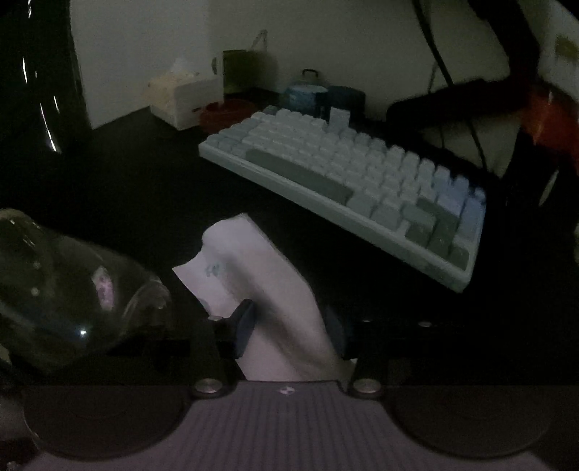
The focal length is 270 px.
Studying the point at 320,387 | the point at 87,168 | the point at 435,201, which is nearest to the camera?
the point at 320,387

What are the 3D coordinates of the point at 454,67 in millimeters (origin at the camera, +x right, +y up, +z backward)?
(265, 270, -296)

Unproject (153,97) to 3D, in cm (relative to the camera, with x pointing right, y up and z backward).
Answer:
(-24.0, 26.0, -39.8)

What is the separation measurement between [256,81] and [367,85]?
0.284 m

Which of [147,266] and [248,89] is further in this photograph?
[248,89]

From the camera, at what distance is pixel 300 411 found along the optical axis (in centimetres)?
4.8

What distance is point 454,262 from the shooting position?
0.181m

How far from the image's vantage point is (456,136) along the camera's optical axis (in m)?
0.346

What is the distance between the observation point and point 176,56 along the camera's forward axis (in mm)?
674

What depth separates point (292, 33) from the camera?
0.441 meters

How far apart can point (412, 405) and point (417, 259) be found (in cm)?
16.8

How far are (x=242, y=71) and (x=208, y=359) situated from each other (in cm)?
62.1

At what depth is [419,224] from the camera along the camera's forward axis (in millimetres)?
205

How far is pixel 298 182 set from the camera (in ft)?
0.806

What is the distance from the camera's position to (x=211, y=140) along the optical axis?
0.297 metres

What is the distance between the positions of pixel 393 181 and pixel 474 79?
260mm

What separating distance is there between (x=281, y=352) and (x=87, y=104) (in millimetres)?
1384

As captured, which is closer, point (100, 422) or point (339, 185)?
point (100, 422)

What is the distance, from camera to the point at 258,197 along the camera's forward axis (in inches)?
10.10

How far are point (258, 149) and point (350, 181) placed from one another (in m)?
0.107

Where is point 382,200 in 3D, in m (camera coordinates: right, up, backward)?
(0.084, 0.035, -0.225)

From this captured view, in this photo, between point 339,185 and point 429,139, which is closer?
point 339,185

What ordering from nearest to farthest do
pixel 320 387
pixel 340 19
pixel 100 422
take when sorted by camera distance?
pixel 100 422 < pixel 320 387 < pixel 340 19
